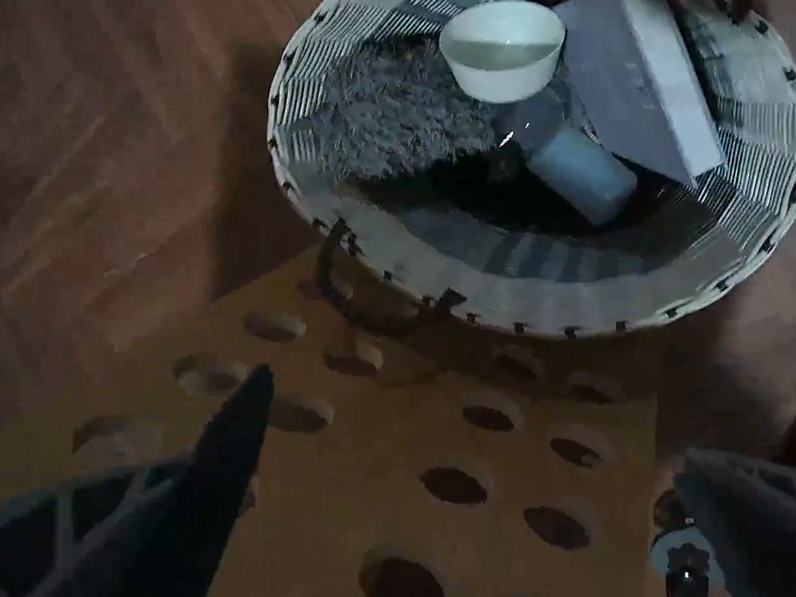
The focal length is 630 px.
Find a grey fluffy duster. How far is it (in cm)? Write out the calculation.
Pixel: (394, 115)
Endpoints: (312, 132), (458, 86)
Size in pixels = √((458 - 312)² + (132 - 86)²) = 153 px
Real size ≈ 14.2 cm
Distance = focal length · real size / size in pixels = 630 · 14.2 / 153 = 58.5 cm
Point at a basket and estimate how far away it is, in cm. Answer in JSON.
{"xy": [636, 276], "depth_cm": 54.7}
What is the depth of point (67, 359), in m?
1.19
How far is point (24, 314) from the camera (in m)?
1.19
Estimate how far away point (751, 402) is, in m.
0.81
